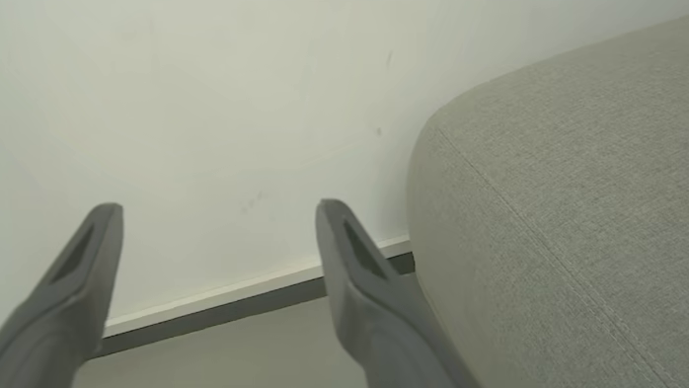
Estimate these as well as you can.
Prompt: Where along the depth axis is the point at (384, 292), counting from the camera, in meters?
Response: 0.090 m.

Prompt: Give me the depth of the point at (576, 375). Measure in meters.
Response: 0.296 m.

Prompt: Find the real distance, not the image one, between the point at (576, 375) and the point at (198, 91). Measure in meters.
Response: 0.464 m.

Prompt: Work out which of the point at (172, 55) and the point at (516, 360) is closer to the camera.
Response: The point at (516, 360).

Prompt: What's the distance to the point at (403, 244) from the camera position, in meters?
Response: 0.730 m.

Prompt: Tell me the distance between the camera and the point at (437, 86). Measure in meters.
Response: 0.630 m.

Prompt: For this image, determine the depth of the point at (198, 91). Measure in meters.
Response: 0.566 m.

